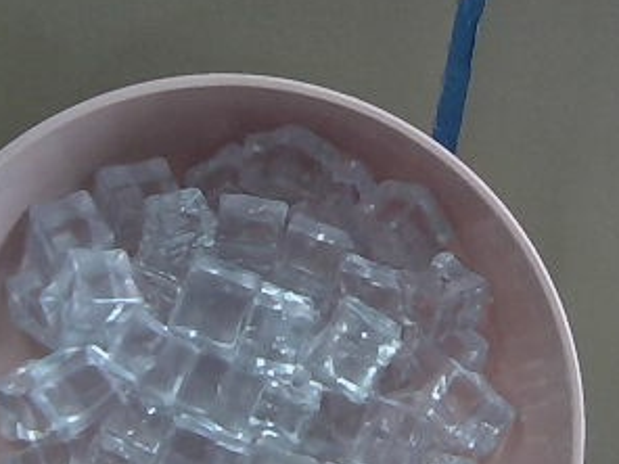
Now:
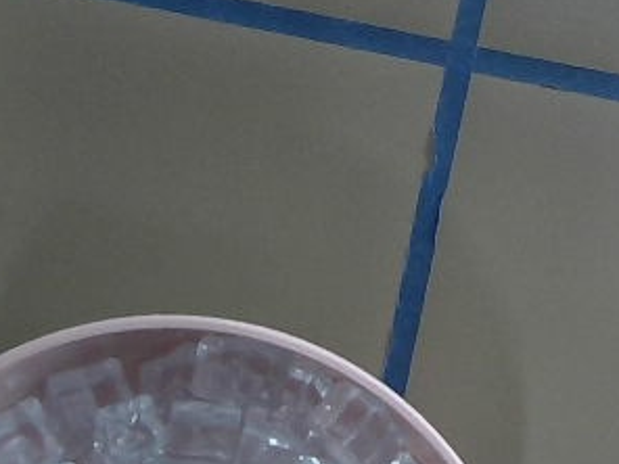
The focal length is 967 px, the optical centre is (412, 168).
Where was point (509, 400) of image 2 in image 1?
[545, 219]
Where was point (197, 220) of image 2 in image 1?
[236, 44]
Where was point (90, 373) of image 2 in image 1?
[137, 171]
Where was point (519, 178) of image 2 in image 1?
[553, 1]
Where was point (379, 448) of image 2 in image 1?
[421, 244]
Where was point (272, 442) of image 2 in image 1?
[318, 237]
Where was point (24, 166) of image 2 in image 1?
out of view
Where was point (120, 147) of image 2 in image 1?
out of view
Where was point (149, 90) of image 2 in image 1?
out of view
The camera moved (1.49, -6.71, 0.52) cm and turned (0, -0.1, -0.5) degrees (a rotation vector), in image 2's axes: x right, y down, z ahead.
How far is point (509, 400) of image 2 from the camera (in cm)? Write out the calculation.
Match in image 1: (545, 219)
Lens distortion: small
Without the rotation = (545, 219) rotated by (0, 0.1, 0.5) degrees = (546, 220)
Parallax in y = 220 - 400 = -180 px
Pixels from centre = 220 - 168 = 52 px
Depth = (focal length * move down - pixels from centre * move ahead) / parallax = (967 * (-6.71) - 52 * 0.52) / (-180) = (-6488.57 - 27.04) / (-180) = -6515.61 / (-180) = 36.2 cm
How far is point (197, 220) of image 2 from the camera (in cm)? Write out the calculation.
Match in image 1: (236, 44)
Lens distortion: small
Without the rotation = (236, 44) rotated by (0, 0.1, 0.5) degrees = (239, 43)
Parallax in y = 43 - 220 = -177 px
Pixels from centre = 43 - 168 = -125 px
Depth = (focal length * move down - pixels from centre * move ahead) / parallax = (967 * (-6.71) - (-125) * 0.52) / (-177) = (-6488.57 - (-65)) / (-177) = -6423.57 / (-177) = 36.3 cm
